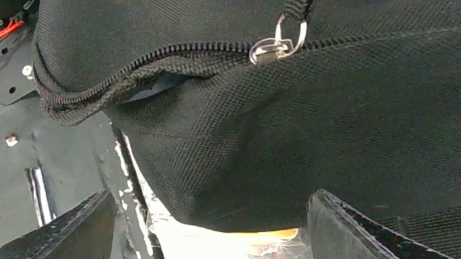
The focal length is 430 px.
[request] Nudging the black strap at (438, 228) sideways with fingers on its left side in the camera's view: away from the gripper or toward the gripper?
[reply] away from the gripper
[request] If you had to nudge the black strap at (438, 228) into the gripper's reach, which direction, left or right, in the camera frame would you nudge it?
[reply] left
